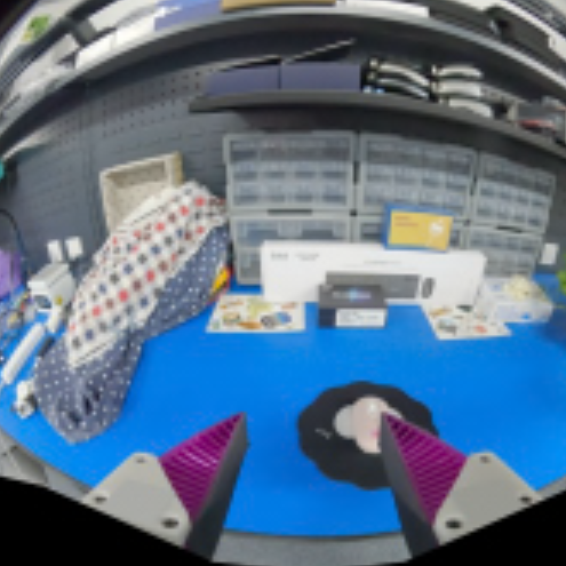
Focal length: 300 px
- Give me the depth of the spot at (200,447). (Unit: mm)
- Around 112 mm.
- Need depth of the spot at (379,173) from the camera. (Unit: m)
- Around 0.615 m.
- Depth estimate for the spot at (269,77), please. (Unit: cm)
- Around 48.3 cm.
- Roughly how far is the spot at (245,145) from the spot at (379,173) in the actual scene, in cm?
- Around 30.2 cm.
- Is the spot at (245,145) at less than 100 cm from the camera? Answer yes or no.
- Yes.
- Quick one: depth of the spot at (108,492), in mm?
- Around 67 mm.
